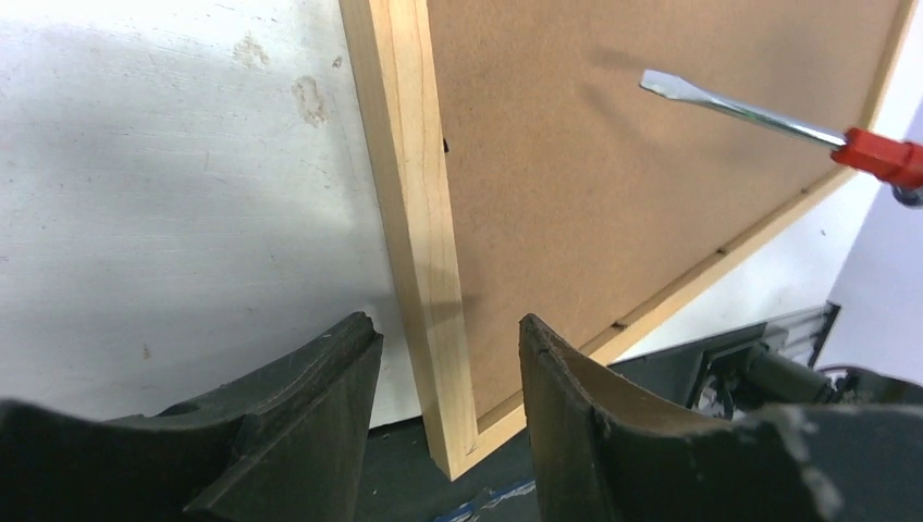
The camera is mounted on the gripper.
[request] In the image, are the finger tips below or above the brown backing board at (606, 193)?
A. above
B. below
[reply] B
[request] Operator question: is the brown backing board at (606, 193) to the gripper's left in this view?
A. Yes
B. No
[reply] B
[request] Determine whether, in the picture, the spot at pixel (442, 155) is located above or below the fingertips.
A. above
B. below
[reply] A
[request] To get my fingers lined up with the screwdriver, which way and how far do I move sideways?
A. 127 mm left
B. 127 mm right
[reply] B
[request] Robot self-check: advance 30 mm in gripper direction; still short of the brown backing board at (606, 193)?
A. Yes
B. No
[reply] A
